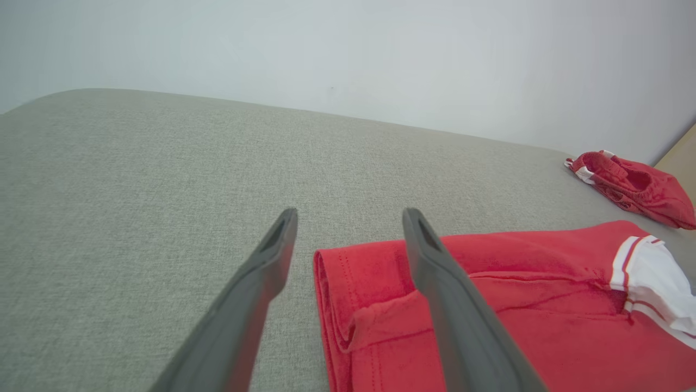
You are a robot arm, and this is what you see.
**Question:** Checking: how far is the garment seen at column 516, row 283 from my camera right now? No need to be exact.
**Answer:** 8 in

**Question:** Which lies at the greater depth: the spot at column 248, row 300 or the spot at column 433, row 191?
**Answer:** The spot at column 433, row 191

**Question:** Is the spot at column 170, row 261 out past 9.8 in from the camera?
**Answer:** No

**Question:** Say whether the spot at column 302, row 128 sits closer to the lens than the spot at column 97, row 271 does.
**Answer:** No

